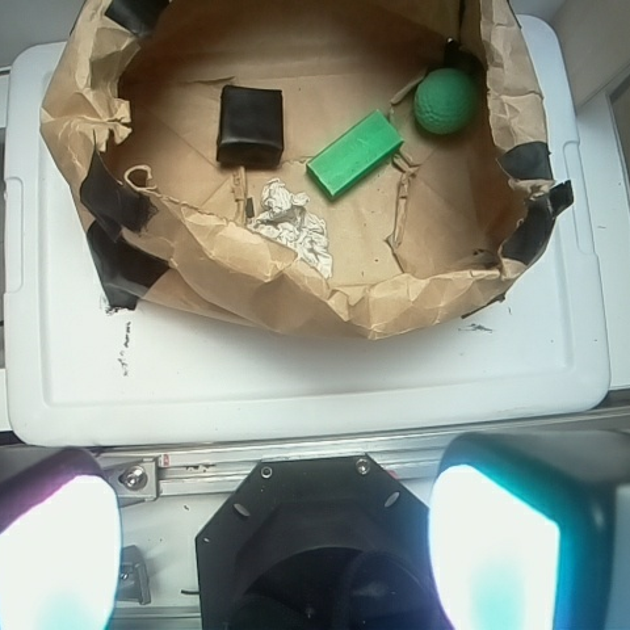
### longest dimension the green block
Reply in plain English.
Roughly 6.5 cm at its longest.

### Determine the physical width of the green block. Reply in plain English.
Approximately 3.2 cm.

